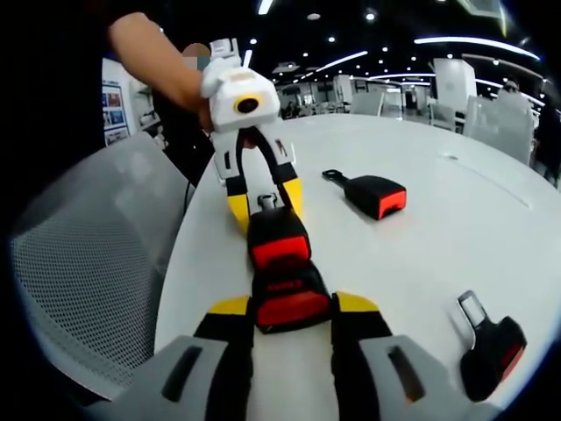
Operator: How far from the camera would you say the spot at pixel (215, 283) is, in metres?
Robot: 0.150 m
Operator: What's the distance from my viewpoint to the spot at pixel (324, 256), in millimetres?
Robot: 159 mm
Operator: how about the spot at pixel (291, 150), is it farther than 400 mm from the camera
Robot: no
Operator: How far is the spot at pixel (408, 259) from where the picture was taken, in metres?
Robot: 0.134 m
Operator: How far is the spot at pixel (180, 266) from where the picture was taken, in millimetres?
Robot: 175 mm
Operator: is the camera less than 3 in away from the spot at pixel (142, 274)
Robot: no
